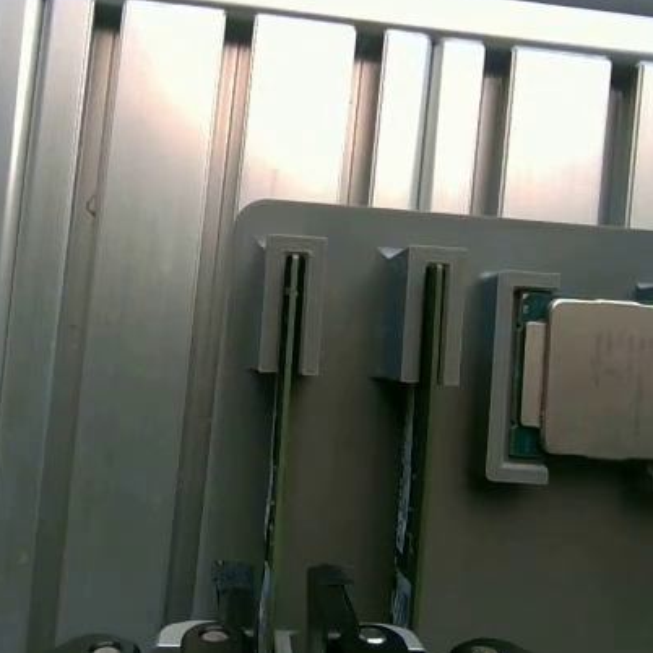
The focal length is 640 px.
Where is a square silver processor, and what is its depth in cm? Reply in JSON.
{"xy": [613, 382], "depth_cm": 17.2}
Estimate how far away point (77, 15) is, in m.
0.191
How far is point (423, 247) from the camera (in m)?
0.163
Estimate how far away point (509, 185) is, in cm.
19.4
